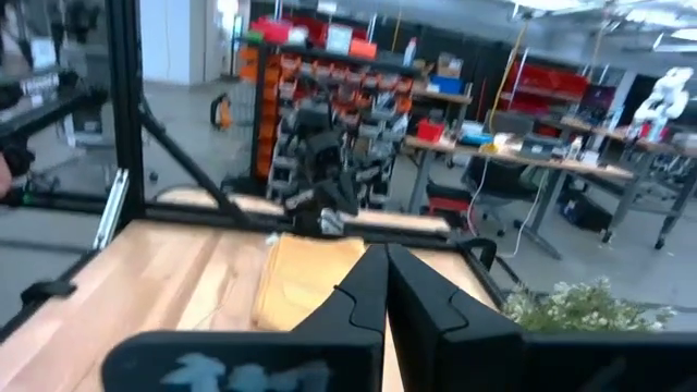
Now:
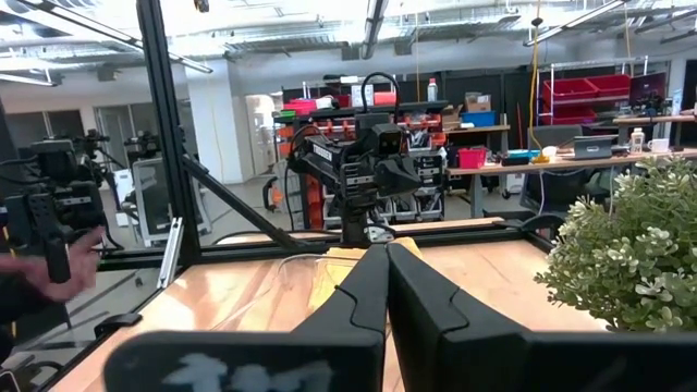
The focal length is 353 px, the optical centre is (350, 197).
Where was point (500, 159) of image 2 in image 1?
[455, 138]
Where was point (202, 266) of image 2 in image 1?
[143, 223]
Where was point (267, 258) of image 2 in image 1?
[215, 228]
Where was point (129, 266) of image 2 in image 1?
[56, 206]
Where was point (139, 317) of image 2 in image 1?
[73, 287]
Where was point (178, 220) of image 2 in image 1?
[123, 173]
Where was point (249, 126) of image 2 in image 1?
[206, 25]
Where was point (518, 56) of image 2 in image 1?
[499, 28]
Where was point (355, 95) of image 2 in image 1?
[332, 38]
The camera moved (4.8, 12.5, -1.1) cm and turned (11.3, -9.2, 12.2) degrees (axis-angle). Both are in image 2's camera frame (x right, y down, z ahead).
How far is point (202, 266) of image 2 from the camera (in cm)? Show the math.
Match in image 1: (143, 223)
Lens distortion: small
With the camera's turn undone = (143, 223) rotated by (-11.3, 9.2, -12.2) degrees = (222, 327)
Disparity in y = 327 − 266 = 61 px
Pixels from centre = 327 − 197 = 130 px
Depth = (focal length × move down − pixels from centre × move ahead) ÷ disparity = (353 × 12.5 − 130 × (-1.1)) ÷ 61 = (4412.5 − (-143)) ÷ 61 = 4555.5 ÷ 61 = 74.7 cm
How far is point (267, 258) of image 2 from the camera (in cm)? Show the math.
Match in image 1: (215, 228)
Lens distortion: small
With the camera's turn undone = (215, 228) rotated by (-11.3, 9.2, -12.2) degrees = (289, 319)
Disparity in y = 319 − 258 = 61 px
Pixels from centre = 319 − 197 = 122 px
Depth = (focal length × move down − pixels from centre × move ahead) ÷ disparity = (353 × 12.5 − 122 × (-1.1)) ÷ 61 = (4412.5 − (-134.2)) ÷ 61 = 4546.7 ÷ 61 = 74.5 cm
